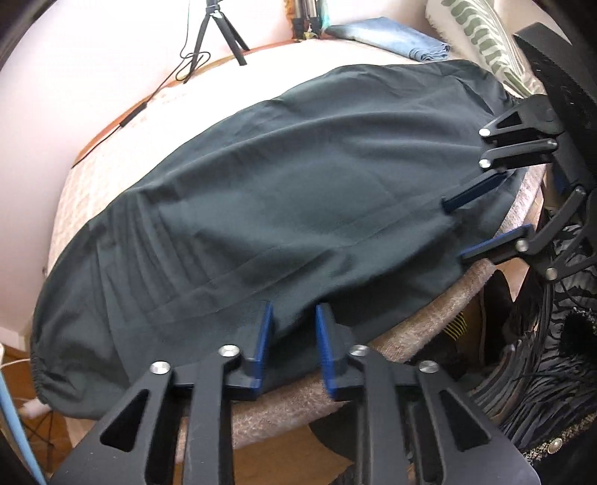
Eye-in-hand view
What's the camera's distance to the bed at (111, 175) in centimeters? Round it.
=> 24
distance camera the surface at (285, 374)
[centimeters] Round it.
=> 10
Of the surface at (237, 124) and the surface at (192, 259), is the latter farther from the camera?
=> No
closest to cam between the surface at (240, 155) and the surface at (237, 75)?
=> surface at (240, 155)
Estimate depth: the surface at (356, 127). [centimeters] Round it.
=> 15
